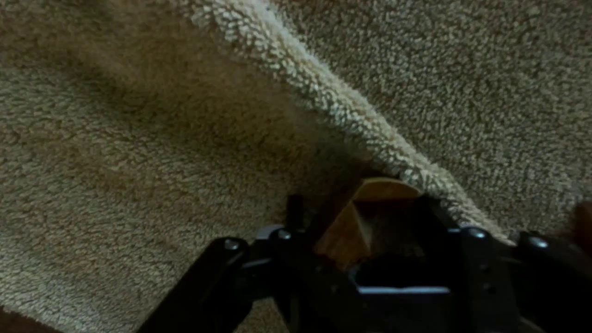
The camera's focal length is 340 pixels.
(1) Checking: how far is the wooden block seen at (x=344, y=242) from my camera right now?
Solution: Maybe 15.1 centimeters.
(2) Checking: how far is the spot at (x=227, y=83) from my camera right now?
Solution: Maybe 13.8 centimeters.
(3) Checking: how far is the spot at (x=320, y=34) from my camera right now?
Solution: Maybe 14.3 centimeters.
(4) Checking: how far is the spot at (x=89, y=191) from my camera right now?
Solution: Maybe 15.8 centimeters.
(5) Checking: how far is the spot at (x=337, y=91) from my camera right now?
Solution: Maybe 13.2 centimeters.
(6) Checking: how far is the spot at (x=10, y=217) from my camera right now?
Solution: Maybe 15.7 centimeters.
